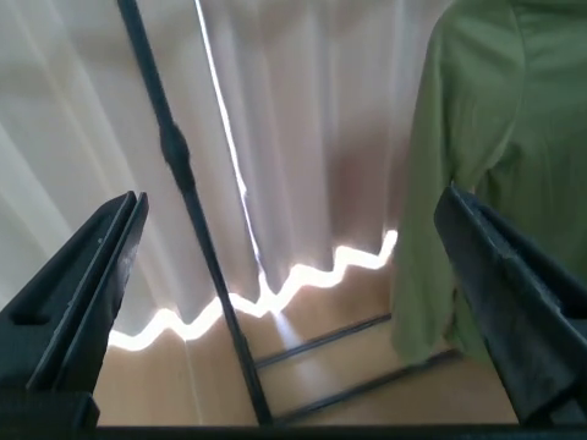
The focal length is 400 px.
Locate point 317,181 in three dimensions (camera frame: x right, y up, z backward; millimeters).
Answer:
(60, 100, -1043)

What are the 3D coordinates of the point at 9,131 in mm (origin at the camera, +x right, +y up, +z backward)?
(-517, 162, -679)

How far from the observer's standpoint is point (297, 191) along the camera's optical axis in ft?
3.420

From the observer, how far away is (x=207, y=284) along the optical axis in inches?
45.79

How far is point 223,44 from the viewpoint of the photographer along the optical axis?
720 mm

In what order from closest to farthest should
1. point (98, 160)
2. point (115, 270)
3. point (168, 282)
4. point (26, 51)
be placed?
point (115, 270) → point (26, 51) → point (98, 160) → point (168, 282)

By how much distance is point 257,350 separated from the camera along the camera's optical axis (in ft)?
3.691

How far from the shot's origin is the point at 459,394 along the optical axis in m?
1.020

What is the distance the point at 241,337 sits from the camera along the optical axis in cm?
103.2

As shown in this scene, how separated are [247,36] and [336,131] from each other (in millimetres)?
322

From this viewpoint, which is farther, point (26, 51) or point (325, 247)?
point (325, 247)

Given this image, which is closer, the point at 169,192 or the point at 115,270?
the point at 115,270

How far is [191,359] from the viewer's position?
1.120 metres

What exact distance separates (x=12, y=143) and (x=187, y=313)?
69.8 centimetres

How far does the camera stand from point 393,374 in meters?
1.058

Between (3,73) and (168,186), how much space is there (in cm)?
37.2

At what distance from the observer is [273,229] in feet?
3.619

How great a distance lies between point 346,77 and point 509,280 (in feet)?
2.651

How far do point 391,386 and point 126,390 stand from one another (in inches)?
28.36

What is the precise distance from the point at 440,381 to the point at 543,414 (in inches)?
40.78

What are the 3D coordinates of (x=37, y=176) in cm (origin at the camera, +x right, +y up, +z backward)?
(-51.5, 8.8, -75.8)

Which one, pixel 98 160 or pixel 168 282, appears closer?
pixel 98 160

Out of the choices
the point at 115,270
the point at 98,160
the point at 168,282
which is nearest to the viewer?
the point at 115,270
